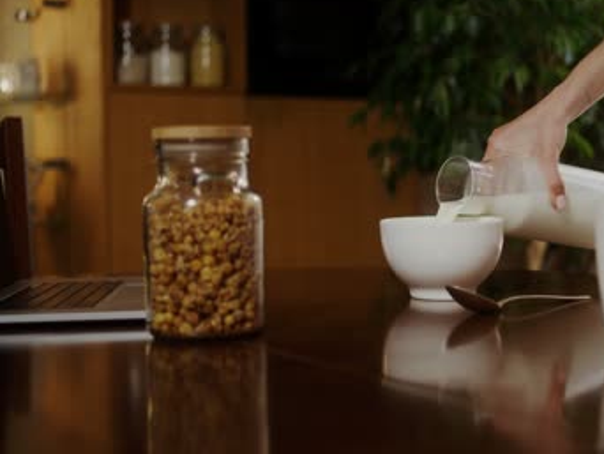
If I drew a straight line from the milk bottle at [525, 196] to the metal spoon at [500, 304], how long would it be? No need to be exact.
Answer:
About 0.2 metres
Please give distance of the spot at [454, 189] from the white ceramic bowl at [440, 251]. No need to be exact.
Answer:
About 0.1 metres
Could you estimate how far the metal spoon is from the camera? No need to be exact.
Answer:
About 1.6 metres
What's the distance to the milk bottle from the camera position? No need to be exact.
Answer:
About 1.8 metres
Depth estimate for the spot at [585, 181], please. No need to be exact.
Answer:
About 1.8 metres
